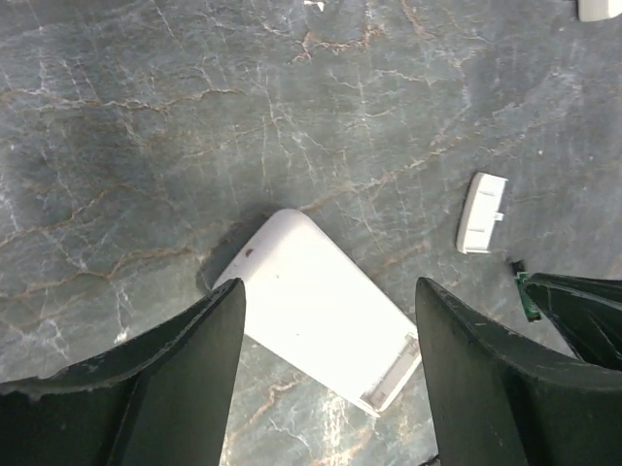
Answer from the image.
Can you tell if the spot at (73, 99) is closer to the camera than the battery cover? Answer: Yes
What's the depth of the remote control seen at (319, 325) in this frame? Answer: 189 mm
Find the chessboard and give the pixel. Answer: Not in the image
